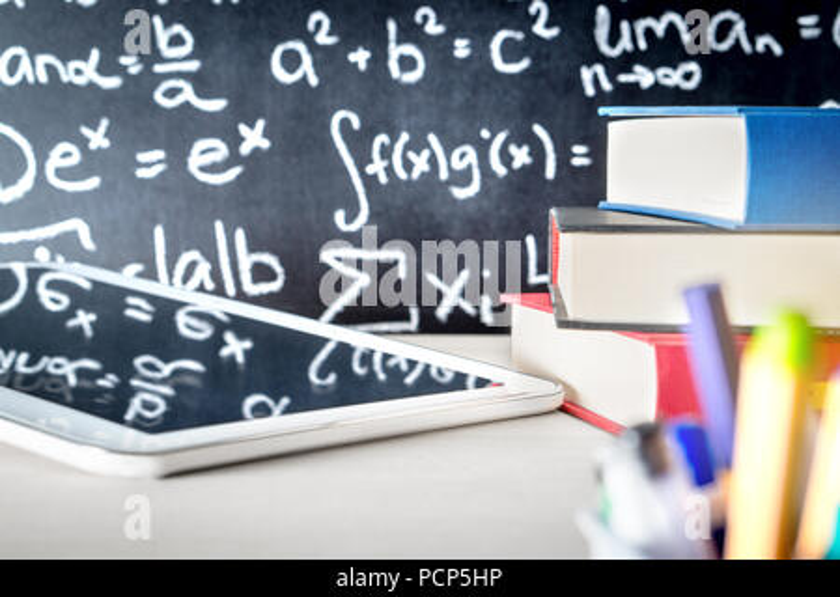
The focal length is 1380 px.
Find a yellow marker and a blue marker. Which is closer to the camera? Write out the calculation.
Yellow marker: at (770, 439), depth ≈ 34.4 cm
Blue marker: at (714, 368), depth ≈ 38.0 cm
Compare the depths: 34.4 < 38.0
Closer to the camera: yellow marker
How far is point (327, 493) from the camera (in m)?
0.476
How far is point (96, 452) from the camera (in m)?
0.489
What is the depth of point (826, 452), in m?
0.364
